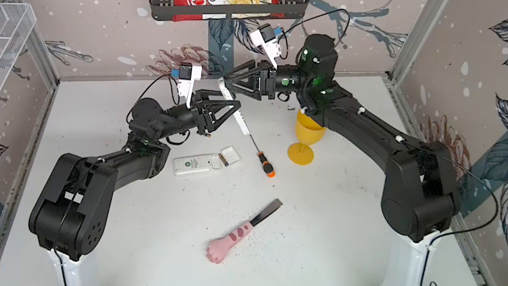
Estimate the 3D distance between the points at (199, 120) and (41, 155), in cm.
57.3
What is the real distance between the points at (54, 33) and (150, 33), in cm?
30.0
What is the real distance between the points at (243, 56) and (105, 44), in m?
0.461
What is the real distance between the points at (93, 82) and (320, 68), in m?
0.821
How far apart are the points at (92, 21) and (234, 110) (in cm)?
60.3
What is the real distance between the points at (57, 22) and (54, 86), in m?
0.256
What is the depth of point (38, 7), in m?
1.069
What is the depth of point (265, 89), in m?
0.724
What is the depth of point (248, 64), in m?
0.796
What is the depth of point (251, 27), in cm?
115.2
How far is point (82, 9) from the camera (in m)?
1.082
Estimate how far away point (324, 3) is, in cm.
107.9
